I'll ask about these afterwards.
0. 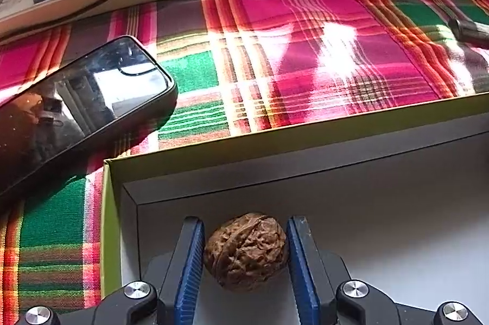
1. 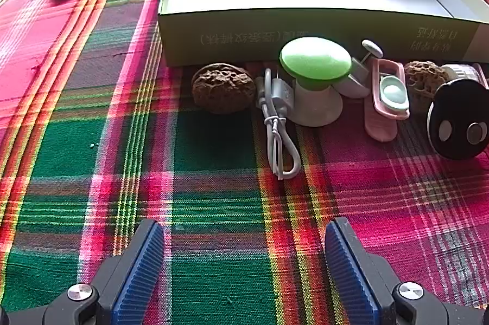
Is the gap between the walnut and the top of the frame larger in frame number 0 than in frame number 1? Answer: yes
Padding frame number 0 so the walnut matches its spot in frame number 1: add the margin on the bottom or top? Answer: bottom
